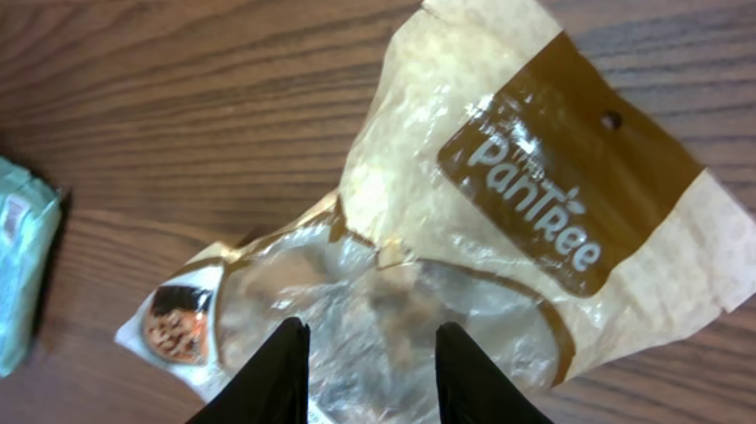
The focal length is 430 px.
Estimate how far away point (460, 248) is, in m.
0.15
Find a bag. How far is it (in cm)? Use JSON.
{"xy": [525, 221], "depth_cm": 14.4}
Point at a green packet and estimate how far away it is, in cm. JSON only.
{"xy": [15, 202], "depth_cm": 24.4}
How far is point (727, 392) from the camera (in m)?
0.15
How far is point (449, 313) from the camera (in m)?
0.16
